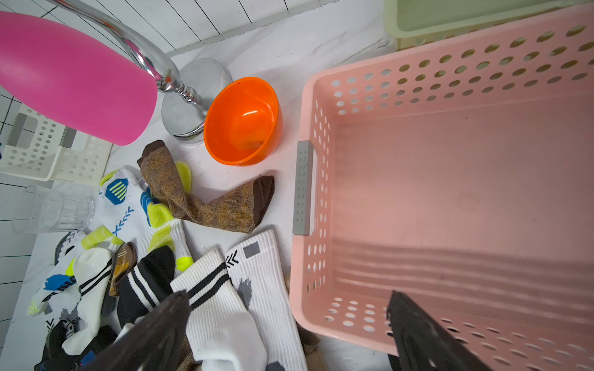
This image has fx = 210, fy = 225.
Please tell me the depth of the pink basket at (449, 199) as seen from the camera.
0.204 metres
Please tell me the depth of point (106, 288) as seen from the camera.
0.348 metres
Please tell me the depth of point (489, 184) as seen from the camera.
0.195 metres
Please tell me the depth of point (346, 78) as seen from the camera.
0.198 metres
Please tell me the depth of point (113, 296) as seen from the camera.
0.325 metres
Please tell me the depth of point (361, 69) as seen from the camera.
0.188 metres
